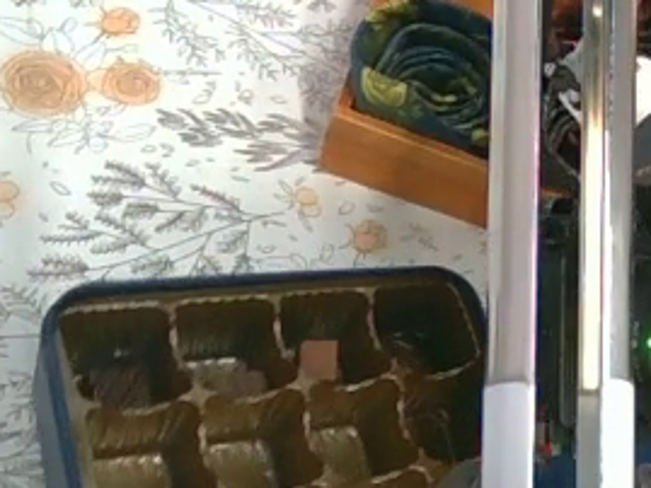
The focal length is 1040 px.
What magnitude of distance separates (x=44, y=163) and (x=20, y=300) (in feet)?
0.243

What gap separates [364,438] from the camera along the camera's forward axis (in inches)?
17.58

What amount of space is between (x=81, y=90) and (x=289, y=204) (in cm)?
11.4

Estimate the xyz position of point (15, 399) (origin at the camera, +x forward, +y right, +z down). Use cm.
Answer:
(47.9, -12.7, 6.8)

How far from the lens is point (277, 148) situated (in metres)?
0.569

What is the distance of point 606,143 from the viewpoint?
121mm

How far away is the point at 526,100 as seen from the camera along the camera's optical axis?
13.0 centimetres

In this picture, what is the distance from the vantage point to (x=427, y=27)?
557 mm

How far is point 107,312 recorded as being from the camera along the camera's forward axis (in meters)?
0.421

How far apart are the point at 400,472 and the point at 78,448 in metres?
0.124

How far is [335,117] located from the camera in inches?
20.81

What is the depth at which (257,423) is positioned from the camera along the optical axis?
0.436m

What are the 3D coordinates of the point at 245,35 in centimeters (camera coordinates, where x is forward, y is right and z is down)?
(60.4, -3.8, -11.2)

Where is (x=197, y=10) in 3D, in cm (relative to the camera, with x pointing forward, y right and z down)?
(60.7, -6.3, -12.4)

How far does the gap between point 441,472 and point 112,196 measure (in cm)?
21.3

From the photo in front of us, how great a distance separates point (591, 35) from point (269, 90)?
46.8 cm

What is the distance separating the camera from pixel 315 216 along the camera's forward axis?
55.1 cm
